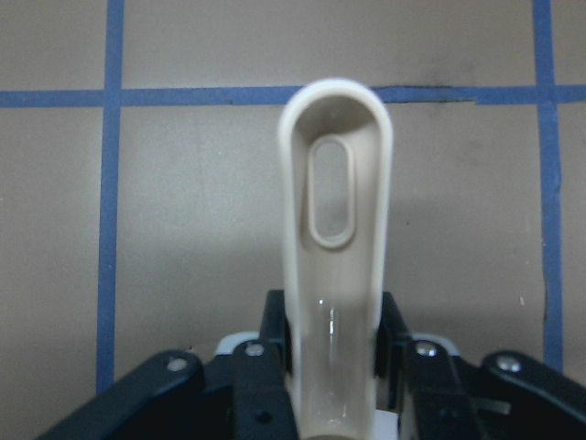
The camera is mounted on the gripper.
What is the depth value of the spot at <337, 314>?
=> about 155 millimetres
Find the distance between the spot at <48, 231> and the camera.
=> about 241 millimetres
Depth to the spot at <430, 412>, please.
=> about 82 millimetres
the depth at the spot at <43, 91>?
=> about 245 millimetres
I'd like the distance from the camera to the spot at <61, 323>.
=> about 238 millimetres
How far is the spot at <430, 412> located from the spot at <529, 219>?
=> about 175 millimetres
